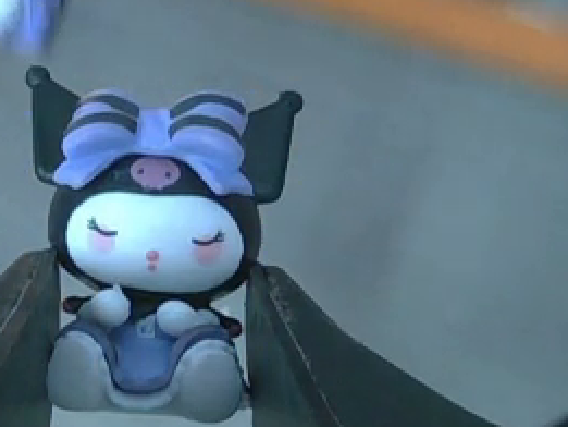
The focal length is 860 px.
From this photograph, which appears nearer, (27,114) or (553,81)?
(553,81)

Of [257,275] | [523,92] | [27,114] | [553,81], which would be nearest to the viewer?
[257,275]

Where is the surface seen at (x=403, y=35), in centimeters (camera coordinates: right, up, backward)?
(4.0, 6.1, -29.9)

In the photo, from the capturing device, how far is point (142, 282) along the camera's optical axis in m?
0.14

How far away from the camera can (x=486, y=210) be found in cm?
30.3

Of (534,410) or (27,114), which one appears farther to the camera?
(27,114)

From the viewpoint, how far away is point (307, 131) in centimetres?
31.9

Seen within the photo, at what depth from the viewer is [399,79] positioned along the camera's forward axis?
316 millimetres

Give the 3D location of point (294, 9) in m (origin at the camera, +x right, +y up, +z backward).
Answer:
(0.004, 0.078, -0.328)

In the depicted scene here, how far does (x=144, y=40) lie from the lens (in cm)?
33.8

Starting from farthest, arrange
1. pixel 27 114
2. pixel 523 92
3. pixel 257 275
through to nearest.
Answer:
pixel 27 114 → pixel 523 92 → pixel 257 275

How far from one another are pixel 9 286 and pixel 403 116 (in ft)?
0.70

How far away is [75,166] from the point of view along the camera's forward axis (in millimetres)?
138

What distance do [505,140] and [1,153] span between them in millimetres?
197

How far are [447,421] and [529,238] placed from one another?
0.23 m

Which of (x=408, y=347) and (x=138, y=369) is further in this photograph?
(x=408, y=347)

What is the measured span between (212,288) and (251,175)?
0.02 meters

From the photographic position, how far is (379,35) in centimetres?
32.0

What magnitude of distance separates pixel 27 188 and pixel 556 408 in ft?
0.69

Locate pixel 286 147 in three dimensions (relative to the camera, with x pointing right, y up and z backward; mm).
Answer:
(0, 12, -156)

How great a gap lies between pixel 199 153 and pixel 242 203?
0.01 meters

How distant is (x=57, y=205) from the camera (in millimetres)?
141

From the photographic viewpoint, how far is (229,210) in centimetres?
13.9
